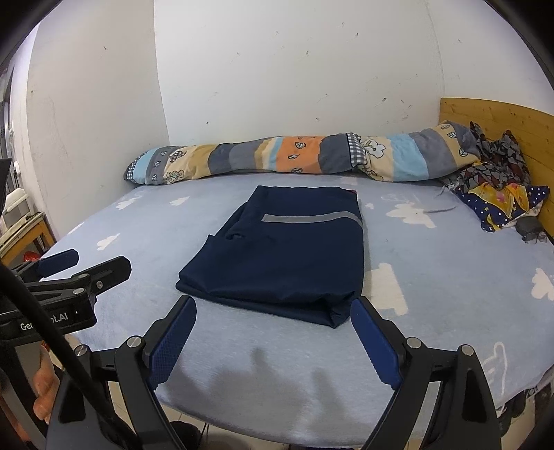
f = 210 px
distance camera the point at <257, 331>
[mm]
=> 243 mm
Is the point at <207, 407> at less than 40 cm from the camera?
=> Yep
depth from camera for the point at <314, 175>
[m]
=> 0.73 m
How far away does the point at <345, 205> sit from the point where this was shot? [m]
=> 0.41 m
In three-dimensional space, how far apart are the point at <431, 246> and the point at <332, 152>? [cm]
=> 47 cm
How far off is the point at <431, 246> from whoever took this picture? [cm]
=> 32 cm
